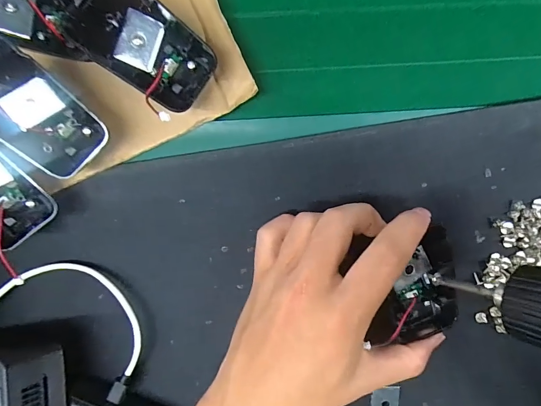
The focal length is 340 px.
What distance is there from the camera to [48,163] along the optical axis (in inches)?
8.43

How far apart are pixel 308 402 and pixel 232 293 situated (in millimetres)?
88

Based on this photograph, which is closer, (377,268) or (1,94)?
(377,268)

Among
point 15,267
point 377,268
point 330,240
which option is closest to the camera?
point 377,268

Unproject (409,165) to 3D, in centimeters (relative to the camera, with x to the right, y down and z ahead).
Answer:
(9.2, -2.4, 21.1)

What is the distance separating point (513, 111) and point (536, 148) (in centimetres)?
2.8

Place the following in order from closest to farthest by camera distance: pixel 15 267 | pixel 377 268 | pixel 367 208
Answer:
pixel 377 268 → pixel 367 208 → pixel 15 267

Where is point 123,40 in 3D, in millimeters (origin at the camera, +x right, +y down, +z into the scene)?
(-80, -90, 208)

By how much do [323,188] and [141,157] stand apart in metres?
0.119

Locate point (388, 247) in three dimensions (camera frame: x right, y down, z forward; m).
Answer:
(0.059, 0.022, 0.158)

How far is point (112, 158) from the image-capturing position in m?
0.231

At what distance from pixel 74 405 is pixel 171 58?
22.5 centimetres

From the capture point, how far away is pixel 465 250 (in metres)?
0.210

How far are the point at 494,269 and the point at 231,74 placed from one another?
0.214 metres

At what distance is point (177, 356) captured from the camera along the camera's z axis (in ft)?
0.784

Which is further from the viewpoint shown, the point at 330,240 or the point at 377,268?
the point at 330,240

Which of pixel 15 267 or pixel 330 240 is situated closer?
pixel 330 240

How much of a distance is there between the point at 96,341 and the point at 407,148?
0.240m

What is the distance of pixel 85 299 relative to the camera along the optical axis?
24.5cm

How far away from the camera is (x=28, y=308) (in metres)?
0.240

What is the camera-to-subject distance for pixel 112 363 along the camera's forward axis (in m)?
0.233

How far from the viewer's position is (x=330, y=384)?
0.543 feet

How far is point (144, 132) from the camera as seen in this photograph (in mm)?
231
